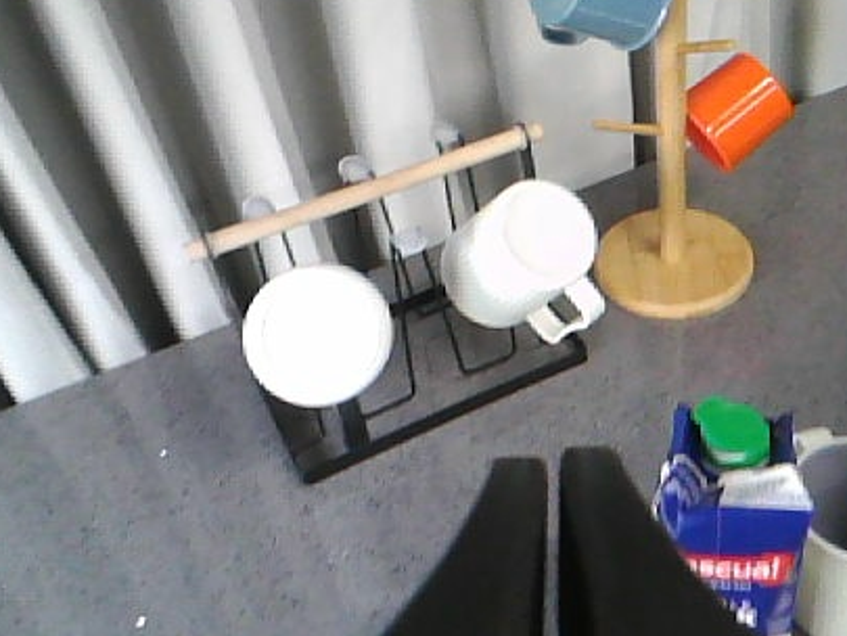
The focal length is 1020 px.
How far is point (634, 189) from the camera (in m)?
0.94
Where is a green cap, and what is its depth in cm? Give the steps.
Location: (733, 427)
Edges: (701, 432), (768, 432)
Span in pixels = 768 - 701 = 67 px
True span ≈ 3.0 cm
Depth = focal length × true span / span in pixels = 1020 × 3.0 / 67 = 45.7 cm
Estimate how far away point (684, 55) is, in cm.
70.2
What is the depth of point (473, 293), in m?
0.70
